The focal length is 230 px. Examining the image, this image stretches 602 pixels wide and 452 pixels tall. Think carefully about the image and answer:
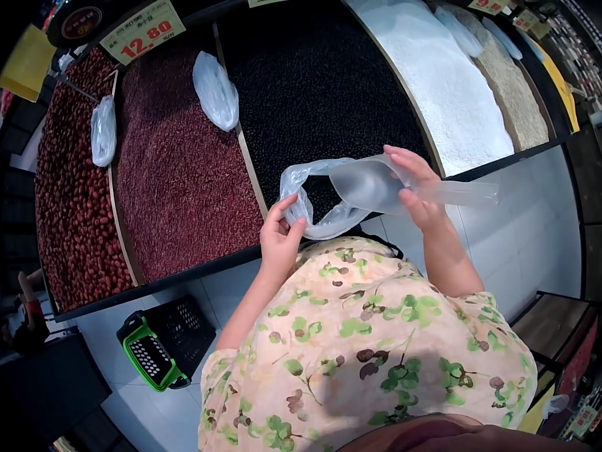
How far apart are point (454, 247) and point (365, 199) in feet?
0.688

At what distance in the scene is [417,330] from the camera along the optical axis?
0.642 ft

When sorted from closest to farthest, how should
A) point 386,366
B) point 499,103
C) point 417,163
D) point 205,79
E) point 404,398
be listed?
point 404,398 < point 386,366 < point 417,163 < point 205,79 < point 499,103

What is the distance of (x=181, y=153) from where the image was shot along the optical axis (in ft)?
1.494

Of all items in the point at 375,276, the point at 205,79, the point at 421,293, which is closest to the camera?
the point at 421,293

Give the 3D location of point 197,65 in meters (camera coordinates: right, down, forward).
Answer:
(-0.264, -0.387, 0.419)

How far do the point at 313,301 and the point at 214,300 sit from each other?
1.306 meters

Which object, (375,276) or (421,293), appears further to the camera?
(375,276)

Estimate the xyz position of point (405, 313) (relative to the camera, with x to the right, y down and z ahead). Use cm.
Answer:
(11.1, 9.6, 21.8)

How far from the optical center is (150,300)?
4.320ft

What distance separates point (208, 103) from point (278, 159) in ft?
0.675

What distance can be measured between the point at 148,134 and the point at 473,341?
28.46 inches

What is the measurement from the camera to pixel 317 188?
0.475 meters

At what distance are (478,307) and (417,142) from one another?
0.415 metres

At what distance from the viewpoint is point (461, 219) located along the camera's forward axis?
1.321m

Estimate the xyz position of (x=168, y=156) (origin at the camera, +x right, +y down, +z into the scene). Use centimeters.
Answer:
(-30.4, -15.4, 44.4)

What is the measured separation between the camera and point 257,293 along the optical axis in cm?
35.6

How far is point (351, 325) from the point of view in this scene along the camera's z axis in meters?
0.236

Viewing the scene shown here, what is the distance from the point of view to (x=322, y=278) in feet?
1.128

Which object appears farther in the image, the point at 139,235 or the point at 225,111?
the point at 139,235

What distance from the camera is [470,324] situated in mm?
191

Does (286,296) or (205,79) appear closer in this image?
(286,296)

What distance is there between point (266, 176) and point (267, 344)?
13.78 inches
